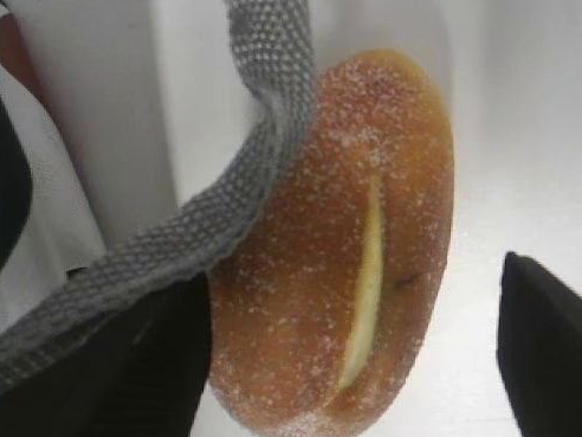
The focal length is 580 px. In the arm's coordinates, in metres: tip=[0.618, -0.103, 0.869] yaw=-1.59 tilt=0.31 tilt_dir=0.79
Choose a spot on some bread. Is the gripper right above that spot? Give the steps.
Bread: pixel (344, 271)
Spot straight below the gripper: (359, 283)
Error right in the image ≈ -0.004 m
Error up in the image ≈ 0.002 m
Image right, in the arm's axes = (cos(yaw), sin(yaw)) = (cos(-1.59), sin(-1.59)) = (-0.019, -1.000)
Image up, in the arm's axes = (-sin(yaw), cos(yaw)) = (1.000, -0.019)
Move = error right × image right + error up × image up = -0.004 × (-0.019, -1.000) + 0.002 × (1.000, -0.019) = (0.002, 0.004) m
New position = tip + move = (0.618, -0.103) + (0.002, 0.004) = (0.620, -0.099) m
Length of the move = √(0.002² + 0.004²) = 0.004 m
Lined up (within 0.02 m)? 0.004 < 0.02, so yes
